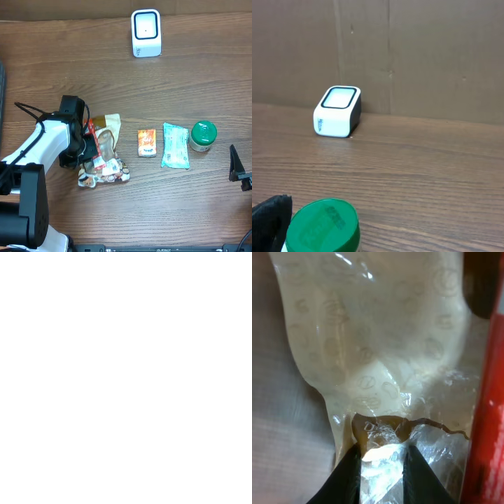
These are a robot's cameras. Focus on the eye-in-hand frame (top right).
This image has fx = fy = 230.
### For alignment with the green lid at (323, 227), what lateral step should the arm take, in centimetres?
Close to 7.1cm left.

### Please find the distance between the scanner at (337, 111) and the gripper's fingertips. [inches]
Around 17.6in to the scanner at (337, 111).

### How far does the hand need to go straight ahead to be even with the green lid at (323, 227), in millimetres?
77mm more.

